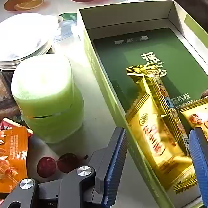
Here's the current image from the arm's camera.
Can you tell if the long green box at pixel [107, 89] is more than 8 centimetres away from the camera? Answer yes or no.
yes

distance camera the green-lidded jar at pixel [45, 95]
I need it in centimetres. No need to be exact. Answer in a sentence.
The range from the camera to the green-lidded jar at pixel [45, 95] is 13 centimetres.

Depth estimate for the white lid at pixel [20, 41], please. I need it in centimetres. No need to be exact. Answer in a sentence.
The depth of the white lid at pixel [20, 41] is 16 centimetres.

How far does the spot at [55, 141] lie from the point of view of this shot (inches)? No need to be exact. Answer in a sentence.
The camera sees the spot at [55, 141] at a depth of 7 inches.

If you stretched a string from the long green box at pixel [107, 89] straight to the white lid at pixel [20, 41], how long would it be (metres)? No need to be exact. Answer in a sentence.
From the long green box at pixel [107, 89] to the white lid at pixel [20, 41] it is 0.09 metres.

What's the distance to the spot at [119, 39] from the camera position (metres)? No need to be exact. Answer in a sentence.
Measured from the camera, the spot at [119, 39] is 0.25 metres away.

